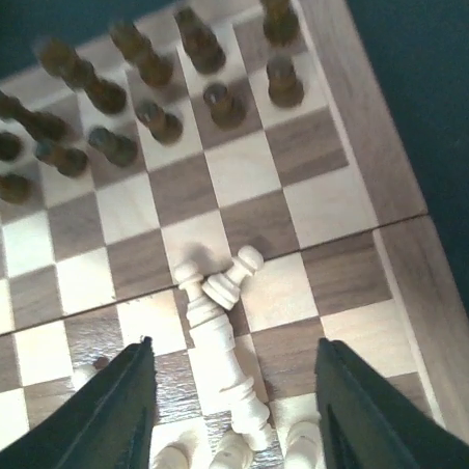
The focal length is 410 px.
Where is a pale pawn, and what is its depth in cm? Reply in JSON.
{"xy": [233, 452], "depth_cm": 15.7}
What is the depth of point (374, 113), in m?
0.177
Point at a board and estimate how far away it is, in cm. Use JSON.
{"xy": [39, 287], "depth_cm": 21.0}
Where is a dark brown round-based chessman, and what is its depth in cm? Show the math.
Location: (280, 23)
Opposite edges: (264, 12), (292, 7)
Span in the image = sqrt((292 - 264)^2 + (12 - 7)^2) = 28 px
True span: about 1.3 cm
Depth = focal length * true span / span in the image = 410 * 1.3 / 28 = 19.0 cm
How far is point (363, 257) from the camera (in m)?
0.170
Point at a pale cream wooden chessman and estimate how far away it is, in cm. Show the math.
Location: (211, 329)
Opposite edges: (181, 265), (264, 450)
Span in the image = sqrt((264 - 181)^2 + (450 - 265)^2) = 203 px
True span: about 8.5 cm
Depth = focal length * true span / span in the image = 410 * 8.5 / 203 = 17.2 cm
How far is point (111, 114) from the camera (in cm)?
21.3
